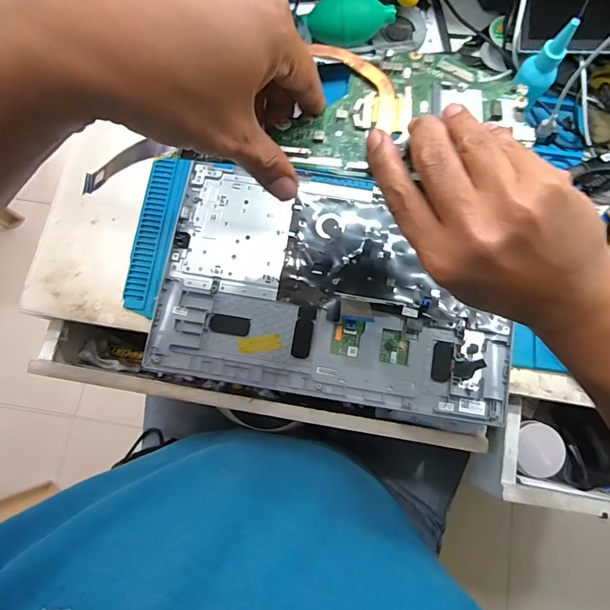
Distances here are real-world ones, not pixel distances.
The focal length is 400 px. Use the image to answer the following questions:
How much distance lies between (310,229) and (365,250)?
0.205ft

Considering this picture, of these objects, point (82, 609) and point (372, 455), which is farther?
point (372, 455)

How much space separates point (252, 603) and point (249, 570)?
0.88 inches

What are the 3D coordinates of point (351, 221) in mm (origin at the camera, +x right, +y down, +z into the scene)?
(52, -90, 430)

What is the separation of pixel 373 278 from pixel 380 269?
0.013 metres

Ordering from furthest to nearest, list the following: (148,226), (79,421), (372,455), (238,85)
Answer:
1. (79,421)
2. (372,455)
3. (148,226)
4. (238,85)

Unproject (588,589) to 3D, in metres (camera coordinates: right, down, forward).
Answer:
(0.633, 0.635, 0.854)

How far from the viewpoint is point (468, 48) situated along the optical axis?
48.0 centimetres

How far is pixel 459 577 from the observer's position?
110.0 cm

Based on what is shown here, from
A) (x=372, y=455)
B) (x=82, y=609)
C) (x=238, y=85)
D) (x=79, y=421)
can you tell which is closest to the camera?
(x=238, y=85)

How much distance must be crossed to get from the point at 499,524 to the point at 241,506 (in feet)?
3.448

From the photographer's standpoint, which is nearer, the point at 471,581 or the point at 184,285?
the point at 184,285

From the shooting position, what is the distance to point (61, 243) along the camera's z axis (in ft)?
1.448

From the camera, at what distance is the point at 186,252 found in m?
0.429

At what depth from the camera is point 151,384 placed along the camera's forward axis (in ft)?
1.425

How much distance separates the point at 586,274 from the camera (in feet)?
0.688

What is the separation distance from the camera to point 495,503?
1072 mm

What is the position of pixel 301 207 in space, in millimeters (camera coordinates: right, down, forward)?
(-3, -106, 433)

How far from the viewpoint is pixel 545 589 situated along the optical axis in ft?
3.068

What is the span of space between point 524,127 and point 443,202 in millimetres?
113

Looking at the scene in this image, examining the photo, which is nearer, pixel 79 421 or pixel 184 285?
pixel 184 285

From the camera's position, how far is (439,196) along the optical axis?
208mm

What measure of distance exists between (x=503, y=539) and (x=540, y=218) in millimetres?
1158
